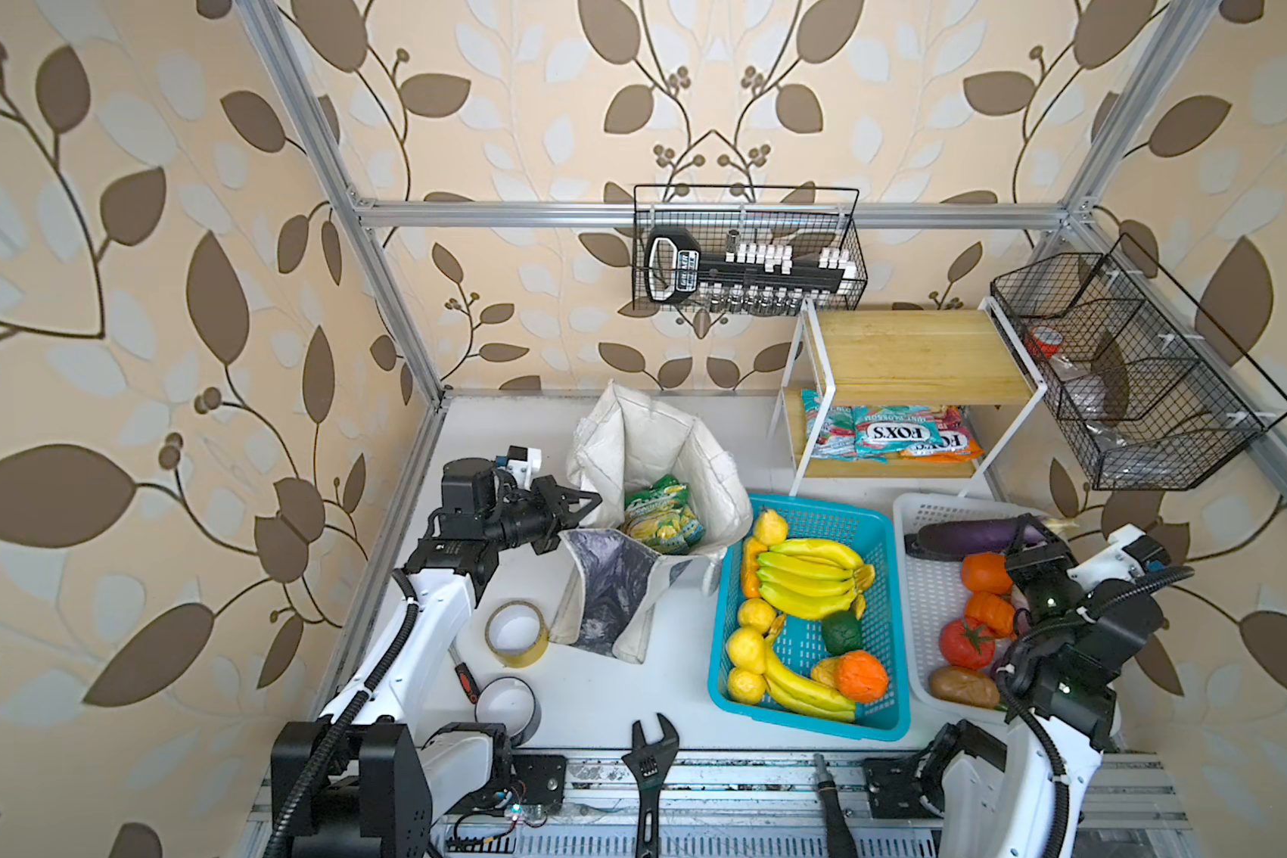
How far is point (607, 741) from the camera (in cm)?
80.1
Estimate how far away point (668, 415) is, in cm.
85.0
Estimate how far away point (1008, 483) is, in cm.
113.3
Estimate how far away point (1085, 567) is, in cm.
63.1
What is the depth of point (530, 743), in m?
0.799
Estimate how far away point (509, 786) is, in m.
0.691
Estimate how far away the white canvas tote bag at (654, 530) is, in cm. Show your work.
Endpoints: (642, 657), (667, 403)
Physical size ~ 40.2 cm
Size in the image = sqrt((667 - 642)**2 + (657 - 403)**2) = 255 px
Focal length ~ 560 px
Depth = focal length * physical size / size in the image = 560 * 40.2 / 255 = 88.3 cm
